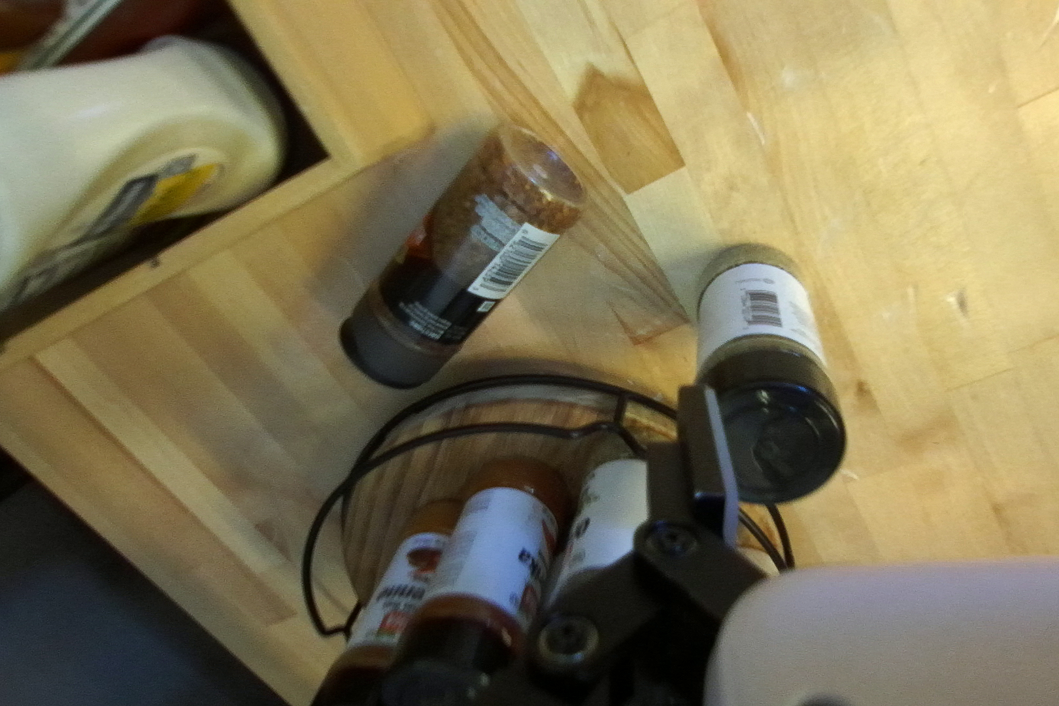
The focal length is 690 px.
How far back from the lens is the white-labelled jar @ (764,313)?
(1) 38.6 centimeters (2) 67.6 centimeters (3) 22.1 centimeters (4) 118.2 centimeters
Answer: 3
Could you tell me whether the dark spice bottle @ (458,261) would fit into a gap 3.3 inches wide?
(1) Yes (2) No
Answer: 1
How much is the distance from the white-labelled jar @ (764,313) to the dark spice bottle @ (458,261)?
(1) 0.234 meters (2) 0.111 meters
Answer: 2
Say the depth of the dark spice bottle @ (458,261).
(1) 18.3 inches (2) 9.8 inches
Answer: 2
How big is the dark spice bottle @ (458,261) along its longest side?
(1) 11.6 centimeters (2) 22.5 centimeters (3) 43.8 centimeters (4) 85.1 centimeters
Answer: 1
